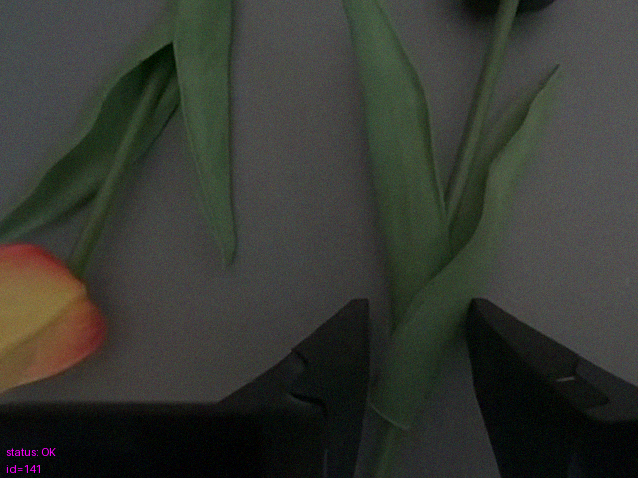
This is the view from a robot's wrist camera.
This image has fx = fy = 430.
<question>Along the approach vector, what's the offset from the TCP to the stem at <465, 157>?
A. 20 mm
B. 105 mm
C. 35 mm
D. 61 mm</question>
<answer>A.</answer>
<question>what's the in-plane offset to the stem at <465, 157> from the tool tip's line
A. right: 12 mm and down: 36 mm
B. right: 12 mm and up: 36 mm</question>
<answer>B.</answer>
